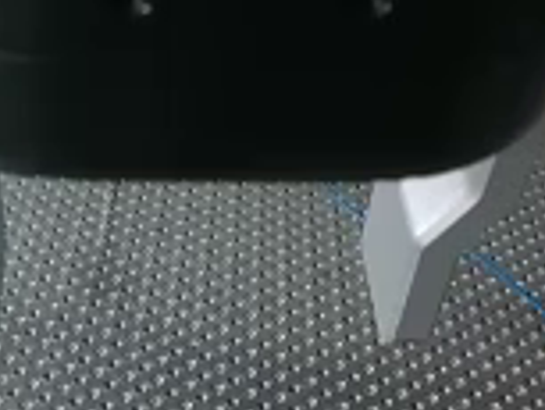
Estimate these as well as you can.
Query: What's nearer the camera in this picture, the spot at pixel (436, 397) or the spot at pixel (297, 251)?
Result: The spot at pixel (436, 397)
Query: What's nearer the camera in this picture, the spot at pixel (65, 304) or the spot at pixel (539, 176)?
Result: The spot at pixel (65, 304)
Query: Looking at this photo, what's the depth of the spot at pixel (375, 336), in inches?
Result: 30.6 inches
